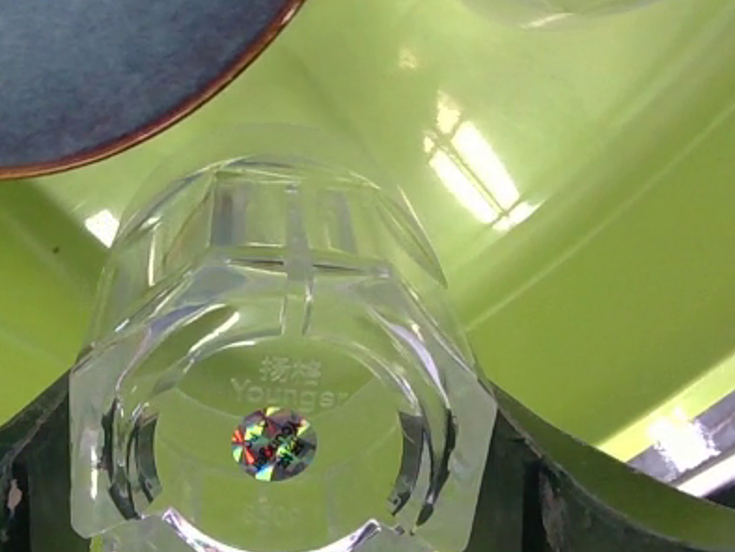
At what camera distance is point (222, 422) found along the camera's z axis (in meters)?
0.113

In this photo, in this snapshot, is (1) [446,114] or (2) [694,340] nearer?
(2) [694,340]

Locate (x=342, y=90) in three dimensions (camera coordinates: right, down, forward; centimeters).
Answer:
(-0.8, -5.3, 21.2)

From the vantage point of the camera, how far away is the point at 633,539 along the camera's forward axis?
2.91 inches

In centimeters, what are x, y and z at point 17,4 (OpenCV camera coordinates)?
(-8.7, -6.8, 17.5)

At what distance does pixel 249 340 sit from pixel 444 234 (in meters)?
0.128

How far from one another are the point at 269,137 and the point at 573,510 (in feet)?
0.500

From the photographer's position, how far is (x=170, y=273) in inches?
4.34

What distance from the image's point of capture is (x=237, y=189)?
13.2 centimetres

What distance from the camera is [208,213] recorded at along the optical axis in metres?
0.125

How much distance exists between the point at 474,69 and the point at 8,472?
0.552ft

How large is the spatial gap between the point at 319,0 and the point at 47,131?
8.4 centimetres

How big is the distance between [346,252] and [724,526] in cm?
6.2

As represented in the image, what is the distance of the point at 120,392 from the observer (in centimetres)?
10.7

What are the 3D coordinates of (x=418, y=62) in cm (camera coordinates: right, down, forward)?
(1.4, -6.1, 21.2)

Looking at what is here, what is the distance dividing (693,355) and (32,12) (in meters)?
0.175

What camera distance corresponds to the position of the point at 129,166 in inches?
8.43

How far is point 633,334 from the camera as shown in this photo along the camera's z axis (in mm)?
182

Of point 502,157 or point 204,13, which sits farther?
point 502,157

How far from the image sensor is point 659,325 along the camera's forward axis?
0.179 m

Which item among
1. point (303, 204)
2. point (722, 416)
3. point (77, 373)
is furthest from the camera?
point (722, 416)

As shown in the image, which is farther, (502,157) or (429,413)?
(502,157)

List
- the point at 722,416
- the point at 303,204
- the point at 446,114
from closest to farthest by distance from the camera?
the point at 303,204 → the point at 446,114 → the point at 722,416
